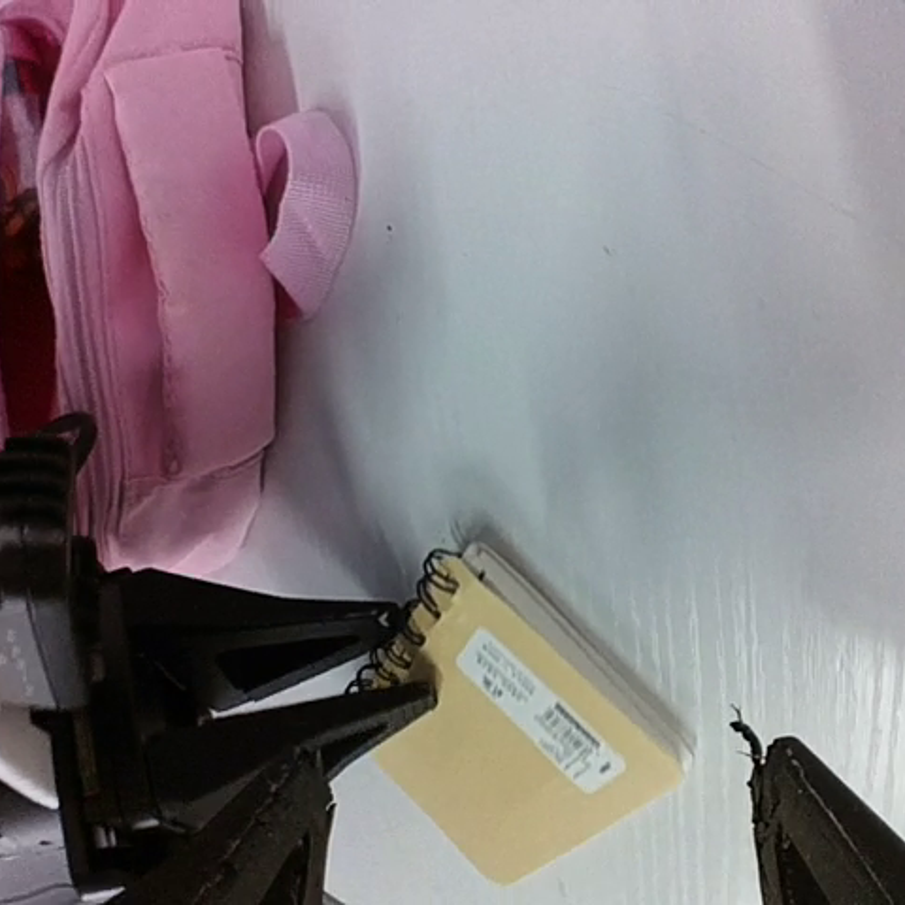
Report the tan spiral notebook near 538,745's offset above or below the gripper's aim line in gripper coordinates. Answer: Down: 5.4 cm.
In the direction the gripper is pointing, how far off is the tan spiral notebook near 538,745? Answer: 5.0 cm.
